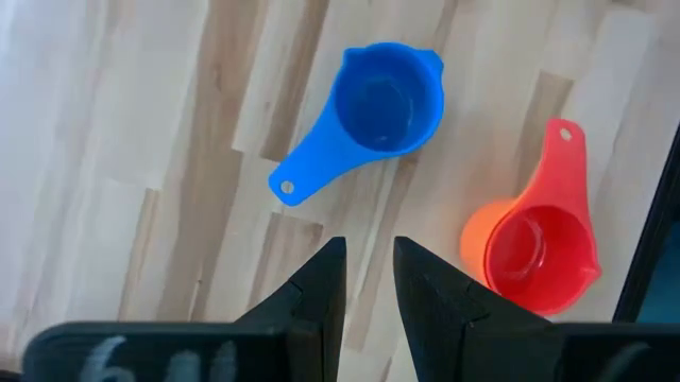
**Tell me the sideways distance I'd have to cover to line up with the blue measuring cup at (378, 120).**
1.8 centimetres to the right.

**Tell me the sideways distance I'd have to cover to line up with the handle at (326, 154).**
2.1 centimetres to the left.

**Tell me the sideways distance I'd have to cover to line up with the orange-red cup at (527, 240).**
14.4 centimetres to the right.

